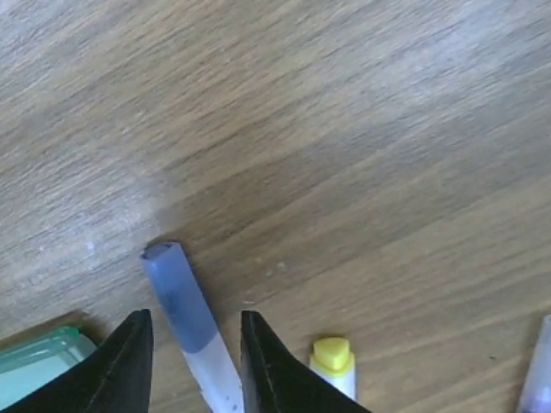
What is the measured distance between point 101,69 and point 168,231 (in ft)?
0.154

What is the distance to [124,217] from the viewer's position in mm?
155

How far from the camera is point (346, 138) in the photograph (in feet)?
0.495

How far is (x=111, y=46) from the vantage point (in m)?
0.141

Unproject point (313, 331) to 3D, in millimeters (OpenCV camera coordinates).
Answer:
(11, 38, 168)

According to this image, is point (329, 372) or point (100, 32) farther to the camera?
point (329, 372)

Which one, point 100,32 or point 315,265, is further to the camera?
point 315,265

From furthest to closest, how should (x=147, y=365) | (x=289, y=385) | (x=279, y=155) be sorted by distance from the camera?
1. (x=279, y=155)
2. (x=147, y=365)
3. (x=289, y=385)

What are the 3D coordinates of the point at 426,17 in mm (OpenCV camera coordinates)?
(36, -45, 143)

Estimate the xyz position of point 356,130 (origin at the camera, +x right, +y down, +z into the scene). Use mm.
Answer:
(21, -20, 150)

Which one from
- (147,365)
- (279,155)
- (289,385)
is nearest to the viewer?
(289,385)

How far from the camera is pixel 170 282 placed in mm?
149

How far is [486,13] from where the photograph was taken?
0.143 meters

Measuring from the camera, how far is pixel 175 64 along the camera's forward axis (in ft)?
0.470

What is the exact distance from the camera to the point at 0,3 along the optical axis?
137 mm

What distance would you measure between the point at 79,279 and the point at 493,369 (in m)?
0.128

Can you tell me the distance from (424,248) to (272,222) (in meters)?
0.043

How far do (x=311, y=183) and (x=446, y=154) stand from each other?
36 millimetres

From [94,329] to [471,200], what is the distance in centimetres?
11.5

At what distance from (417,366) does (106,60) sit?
12.6 cm

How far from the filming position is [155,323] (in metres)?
0.165

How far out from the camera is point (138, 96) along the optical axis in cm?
14.5
